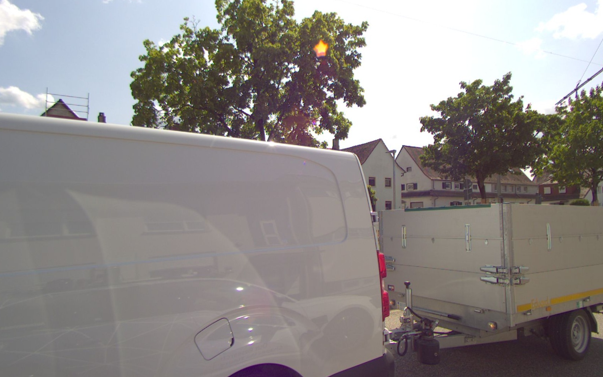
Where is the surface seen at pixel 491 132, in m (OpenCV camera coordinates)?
(11.49, -3.26, 23.10)

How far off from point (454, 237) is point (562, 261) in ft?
3.24

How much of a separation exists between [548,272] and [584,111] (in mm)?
36820

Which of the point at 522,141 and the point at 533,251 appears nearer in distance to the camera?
the point at 533,251

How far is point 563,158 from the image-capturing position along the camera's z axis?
102 feet

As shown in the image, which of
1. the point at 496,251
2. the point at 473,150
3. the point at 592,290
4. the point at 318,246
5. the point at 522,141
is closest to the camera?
the point at 318,246

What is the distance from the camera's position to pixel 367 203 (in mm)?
2365

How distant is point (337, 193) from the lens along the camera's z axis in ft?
7.41

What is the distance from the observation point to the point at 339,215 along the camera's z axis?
86.7 inches

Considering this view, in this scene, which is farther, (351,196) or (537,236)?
(537,236)

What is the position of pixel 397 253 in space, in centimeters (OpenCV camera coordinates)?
(61, 40, 238)

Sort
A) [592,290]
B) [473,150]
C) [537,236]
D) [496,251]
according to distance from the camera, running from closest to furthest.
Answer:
[537,236] → [496,251] → [592,290] → [473,150]

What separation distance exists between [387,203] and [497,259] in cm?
200

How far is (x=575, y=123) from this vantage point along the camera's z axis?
31.1 metres

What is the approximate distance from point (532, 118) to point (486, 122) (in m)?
2.37

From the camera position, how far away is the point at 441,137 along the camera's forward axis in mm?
27239

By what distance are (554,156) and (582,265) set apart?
109 feet

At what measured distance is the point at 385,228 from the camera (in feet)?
7.82

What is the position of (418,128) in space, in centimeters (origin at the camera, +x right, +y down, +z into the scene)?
(743, -364, 2425)

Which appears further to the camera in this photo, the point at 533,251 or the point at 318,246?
the point at 533,251

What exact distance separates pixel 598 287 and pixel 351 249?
12.1ft

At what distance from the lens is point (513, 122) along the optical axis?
74.7ft

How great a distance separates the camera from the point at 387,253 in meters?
2.32
